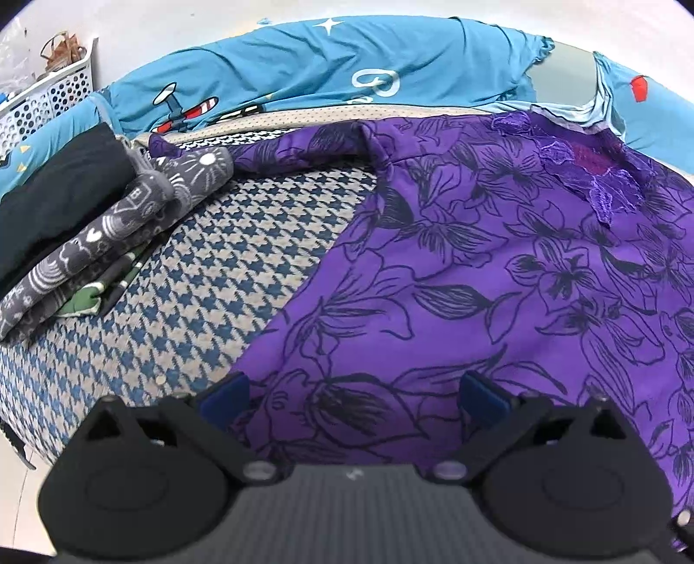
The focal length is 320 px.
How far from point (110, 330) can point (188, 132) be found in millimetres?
430

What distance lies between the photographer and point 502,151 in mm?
312

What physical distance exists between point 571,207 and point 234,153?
365 mm

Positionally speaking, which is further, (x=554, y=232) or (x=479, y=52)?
(x=479, y=52)

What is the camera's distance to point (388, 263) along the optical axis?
24.1 cm

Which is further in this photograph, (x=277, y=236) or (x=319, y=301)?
(x=277, y=236)

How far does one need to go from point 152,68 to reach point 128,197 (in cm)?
47.6

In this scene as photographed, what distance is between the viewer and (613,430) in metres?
0.063

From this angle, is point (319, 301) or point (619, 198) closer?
point (319, 301)

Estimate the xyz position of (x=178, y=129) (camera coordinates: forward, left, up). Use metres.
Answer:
(0.484, 0.332, 0.319)

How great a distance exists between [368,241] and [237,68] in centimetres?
43.0

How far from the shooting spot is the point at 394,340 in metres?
0.195

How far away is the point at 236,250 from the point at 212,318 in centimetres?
7.7

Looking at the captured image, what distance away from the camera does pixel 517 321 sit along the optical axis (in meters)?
0.192

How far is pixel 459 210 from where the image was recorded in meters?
0.278

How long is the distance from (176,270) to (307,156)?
17.3 cm

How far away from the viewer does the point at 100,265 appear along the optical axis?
0.232 metres

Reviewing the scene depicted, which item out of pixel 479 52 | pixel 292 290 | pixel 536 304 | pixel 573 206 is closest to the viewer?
pixel 536 304

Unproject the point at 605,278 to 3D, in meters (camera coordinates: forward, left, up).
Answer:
(0.214, -0.213, 0.017)

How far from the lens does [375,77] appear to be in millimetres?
409

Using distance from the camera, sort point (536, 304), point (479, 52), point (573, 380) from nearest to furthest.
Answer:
point (573, 380)
point (536, 304)
point (479, 52)

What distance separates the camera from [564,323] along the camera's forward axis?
0.185m

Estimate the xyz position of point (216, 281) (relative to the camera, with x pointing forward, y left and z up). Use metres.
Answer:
(0.248, 0.113, 0.014)
